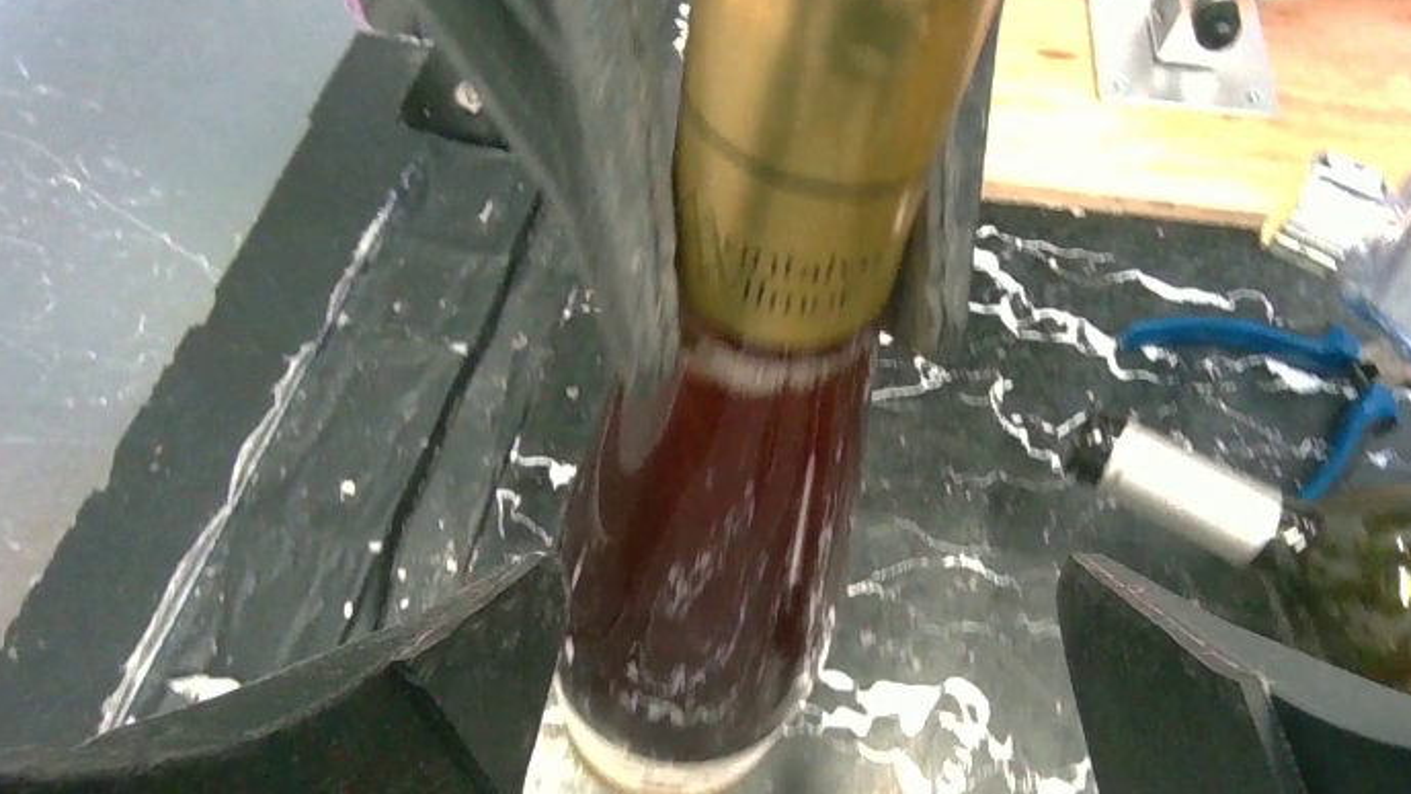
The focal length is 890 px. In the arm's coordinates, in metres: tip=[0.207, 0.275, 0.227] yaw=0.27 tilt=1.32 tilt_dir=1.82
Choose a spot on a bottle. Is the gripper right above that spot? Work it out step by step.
Bottle: at (835, 44)
Going straight down, the gripper lands at: (755, 748)
Gap right in the image ≈ -0.006 m, ignoring height (the point only appears right of the landing spot because of the viewpoint)
Gap up in the image ≈ 0.022 m
Image right, in the arm's axes = (cos(yaw), sin(yaw)) = (cos(0.27), sin(0.27)) = (0.964, 0.267)
Image up, in the arm's axes = (-sin(yaw), cos(yaw)) = (-0.267, 0.964)
Move = gap right × image right + gap up × image up = -0.006 × (0.964, 0.267) + 0.022 × (-0.267, 0.964) = (-0.012, 0.020) m
Goal = tip + move = (0.207, 0.275) + (-0.012, 0.020) = (0.195, 0.295) m
Length of the move = √((-0.012)² + 0.020²) = 0.023 m
Lined up (within 0.02 m)? 0.023 ≥ 0.02, so no
